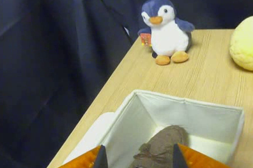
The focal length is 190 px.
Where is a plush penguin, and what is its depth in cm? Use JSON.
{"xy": [165, 31], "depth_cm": 53.0}
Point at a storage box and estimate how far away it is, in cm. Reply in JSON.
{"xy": [211, 121], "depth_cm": 27.6}
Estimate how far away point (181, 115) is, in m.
0.30
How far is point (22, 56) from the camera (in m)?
0.67
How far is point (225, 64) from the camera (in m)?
0.49
